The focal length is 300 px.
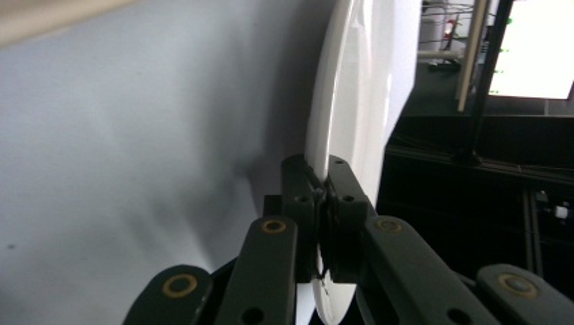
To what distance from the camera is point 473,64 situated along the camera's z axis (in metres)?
0.949

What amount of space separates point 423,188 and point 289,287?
3.463ft

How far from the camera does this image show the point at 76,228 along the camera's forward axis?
64 millimetres

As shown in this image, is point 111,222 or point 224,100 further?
point 224,100

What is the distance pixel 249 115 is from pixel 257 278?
70 millimetres

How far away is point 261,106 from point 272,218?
0.186 feet

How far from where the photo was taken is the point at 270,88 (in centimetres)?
12.1

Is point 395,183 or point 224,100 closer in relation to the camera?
point 224,100

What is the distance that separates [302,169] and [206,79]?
4.3cm

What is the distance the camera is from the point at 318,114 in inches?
3.75

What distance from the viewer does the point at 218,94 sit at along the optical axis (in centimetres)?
9.5

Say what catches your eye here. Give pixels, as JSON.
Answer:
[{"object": "plate", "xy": [351, 102]}]

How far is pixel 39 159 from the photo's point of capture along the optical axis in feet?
0.183

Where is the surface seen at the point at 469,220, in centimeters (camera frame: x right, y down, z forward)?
(55.0, 17.5, 88.1)

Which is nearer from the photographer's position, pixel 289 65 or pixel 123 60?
pixel 123 60

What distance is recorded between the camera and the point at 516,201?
849 mm

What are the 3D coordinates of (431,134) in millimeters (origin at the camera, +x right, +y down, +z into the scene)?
(497, -94, 1008)

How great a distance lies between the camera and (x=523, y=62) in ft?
3.577
